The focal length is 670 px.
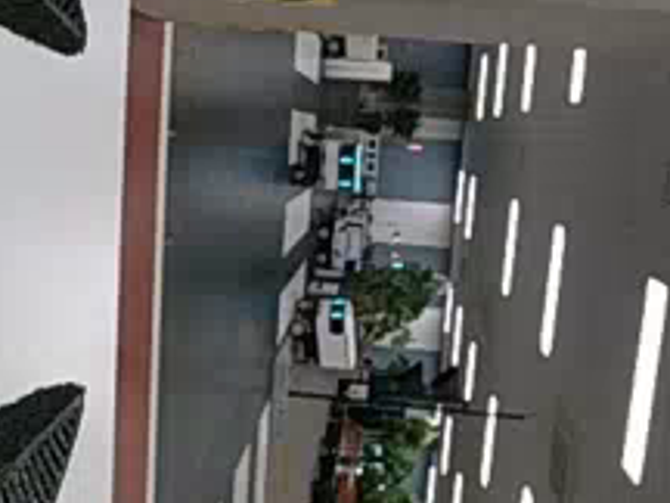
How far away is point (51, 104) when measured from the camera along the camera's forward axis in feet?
1.416

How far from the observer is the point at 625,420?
4.423 meters

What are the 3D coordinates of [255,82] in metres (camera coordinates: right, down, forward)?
(-0.574, -1.239, 4.868)

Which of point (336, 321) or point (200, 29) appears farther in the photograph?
point (336, 321)

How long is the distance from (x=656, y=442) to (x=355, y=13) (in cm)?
311.5

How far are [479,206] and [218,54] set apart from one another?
5938mm

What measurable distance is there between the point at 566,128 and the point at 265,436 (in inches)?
163.29

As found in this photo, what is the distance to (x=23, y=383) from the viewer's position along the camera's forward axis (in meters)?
0.439

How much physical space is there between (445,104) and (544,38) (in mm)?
7843

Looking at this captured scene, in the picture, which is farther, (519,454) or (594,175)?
(519,454)

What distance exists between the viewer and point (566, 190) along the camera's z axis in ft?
20.627

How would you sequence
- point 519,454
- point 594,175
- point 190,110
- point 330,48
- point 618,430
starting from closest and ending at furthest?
point 190,110, point 618,430, point 594,175, point 519,454, point 330,48

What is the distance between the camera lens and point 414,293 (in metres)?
9.012

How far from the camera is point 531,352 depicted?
7.146m

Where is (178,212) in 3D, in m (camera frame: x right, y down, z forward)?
(-0.798, -0.202, 3.451)

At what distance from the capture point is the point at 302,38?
22.590 feet

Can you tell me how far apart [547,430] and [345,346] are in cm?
226.6

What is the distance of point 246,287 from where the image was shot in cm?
526.9

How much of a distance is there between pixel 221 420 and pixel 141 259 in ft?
6.957

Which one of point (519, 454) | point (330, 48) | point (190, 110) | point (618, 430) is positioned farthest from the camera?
point (330, 48)

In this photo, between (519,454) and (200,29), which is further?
(519,454)

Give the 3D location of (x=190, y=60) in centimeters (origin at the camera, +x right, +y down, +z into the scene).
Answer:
(-73.2, -97.4, 339.1)

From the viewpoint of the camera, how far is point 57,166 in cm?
45.0
